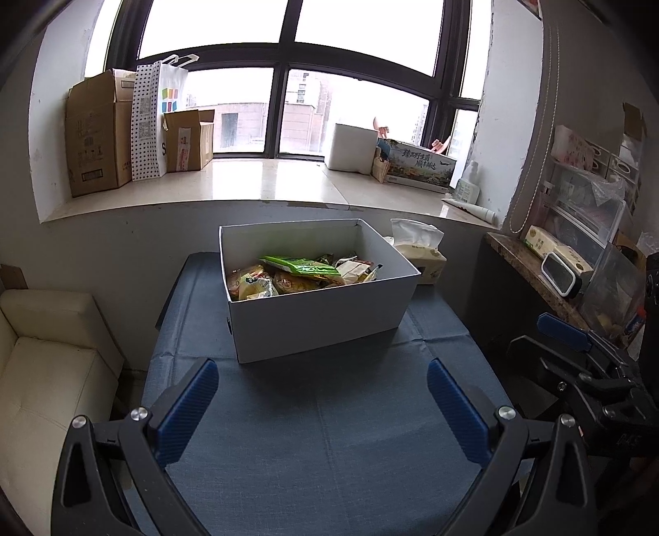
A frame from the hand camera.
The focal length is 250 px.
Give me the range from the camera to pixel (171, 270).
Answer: 0.560m.
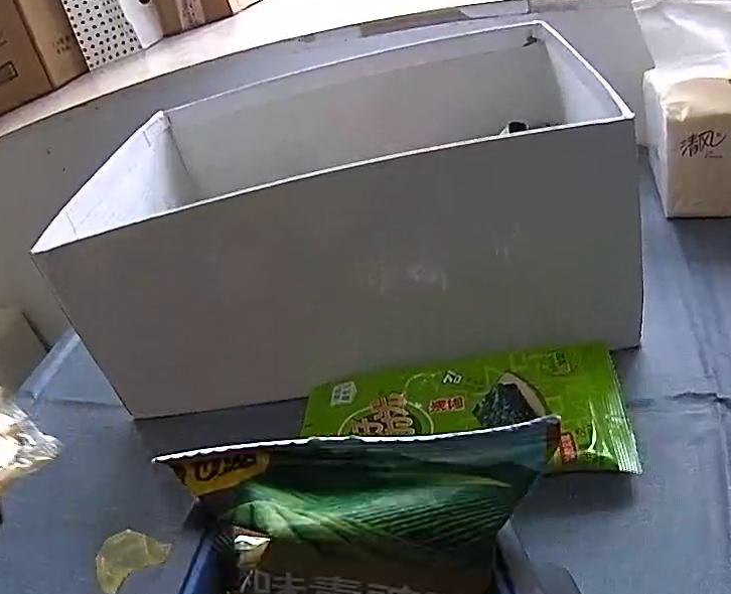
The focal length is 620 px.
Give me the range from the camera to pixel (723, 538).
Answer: 0.194m.
